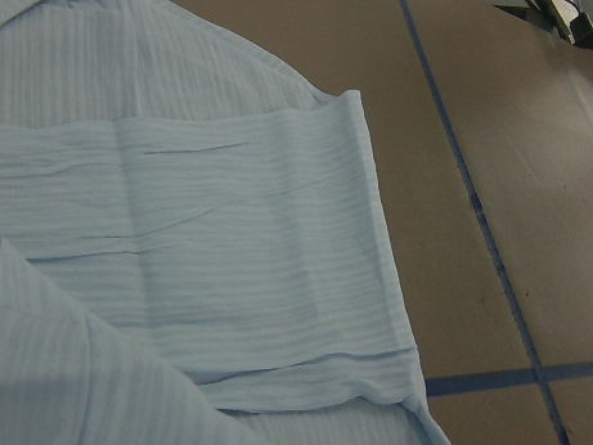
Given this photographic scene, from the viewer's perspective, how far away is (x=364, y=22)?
0.49 m

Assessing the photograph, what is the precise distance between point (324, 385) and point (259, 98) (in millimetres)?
173

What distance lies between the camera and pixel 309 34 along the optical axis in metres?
0.43

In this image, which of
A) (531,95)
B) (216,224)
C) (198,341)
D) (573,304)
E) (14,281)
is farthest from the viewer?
(531,95)

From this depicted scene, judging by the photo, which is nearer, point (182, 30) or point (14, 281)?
point (14, 281)

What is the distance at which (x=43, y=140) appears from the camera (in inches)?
10.28

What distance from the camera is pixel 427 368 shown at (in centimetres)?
34.8

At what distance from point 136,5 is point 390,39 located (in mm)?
238

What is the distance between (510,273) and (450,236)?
60mm

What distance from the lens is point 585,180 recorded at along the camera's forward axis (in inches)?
23.88

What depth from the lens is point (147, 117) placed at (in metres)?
0.30

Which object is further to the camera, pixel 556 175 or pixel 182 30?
pixel 556 175

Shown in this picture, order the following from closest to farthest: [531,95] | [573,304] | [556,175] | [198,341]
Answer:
[198,341], [573,304], [556,175], [531,95]

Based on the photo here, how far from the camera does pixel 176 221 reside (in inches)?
11.21

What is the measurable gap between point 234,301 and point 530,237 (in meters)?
0.30

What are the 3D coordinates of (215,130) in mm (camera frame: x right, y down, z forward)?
(-45, -51, 329)

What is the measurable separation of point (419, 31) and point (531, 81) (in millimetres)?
174

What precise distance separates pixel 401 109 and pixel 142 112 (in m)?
0.23

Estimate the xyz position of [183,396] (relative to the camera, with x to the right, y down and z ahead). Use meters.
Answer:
(-0.037, 0.057, 0.196)

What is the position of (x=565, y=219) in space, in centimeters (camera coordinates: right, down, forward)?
(23.7, -0.3, 54.0)

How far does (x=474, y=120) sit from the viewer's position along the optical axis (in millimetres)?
522

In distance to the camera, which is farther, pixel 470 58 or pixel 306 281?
pixel 470 58

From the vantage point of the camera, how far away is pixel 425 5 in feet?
1.86
